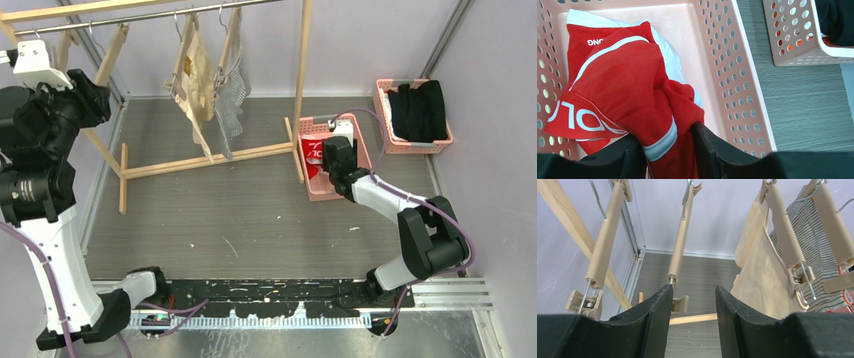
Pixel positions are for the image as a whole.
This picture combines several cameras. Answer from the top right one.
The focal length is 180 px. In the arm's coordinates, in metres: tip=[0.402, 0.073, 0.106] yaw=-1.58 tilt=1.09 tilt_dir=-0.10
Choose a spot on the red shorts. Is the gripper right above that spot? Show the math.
Red shorts: pixel (625, 88)
Spot straight below the gripper: (670, 125)
Offset right in the image ≈ -0.034 m
Offset up in the image ≈ 0.019 m
Image right, in the arm's axes = (cos(yaw), sin(yaw)) = (cos(-1.58), sin(-1.58)) = (-0.009, -1.000)
Image up, in the arm's axes = (-sin(yaw), cos(yaw)) = (1.000, -0.009)
Move = offset right × image right + offset up × image up = -0.034 × (-0.009, -1.000) + 0.019 × (1.000, -0.009) = (0.019, 0.034) m
New position = tip + move = (0.402, 0.073) + (0.019, 0.034) = (0.421, 0.107) m
Length of the move = √(0.019² + 0.034²) = 0.039 m
Lined up (within 0.02 m)? 0.039 ≥ 0.02, so no
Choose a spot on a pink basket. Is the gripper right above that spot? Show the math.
Pink basket: pixel (746, 96)
Spot straight below the gripper: (670, 125)
Offset right in the image ≈ 0.087 m
Offset up in the image ≈ 0.034 m
Image right, in the arm's axes = (cos(yaw), sin(yaw)) = (cos(-1.58), sin(-1.58)) = (-0.009, -1.000)
Image up, in the arm's axes = (-sin(yaw), cos(yaw)) = (1.000, -0.009)
Move = offset right × image right + offset up × image up = 0.087 × (-0.009, -1.000) + 0.034 × (1.000, -0.009) = (0.033, -0.087) m
New position = tip + move = (0.402, 0.073) + (0.033, -0.087) = (0.435, -0.014) m
Length of the move = √(0.033² + (-0.087)²) = 0.093 m
Lined up (within 0.02 m)? 0.093 ≥ 0.02, so no
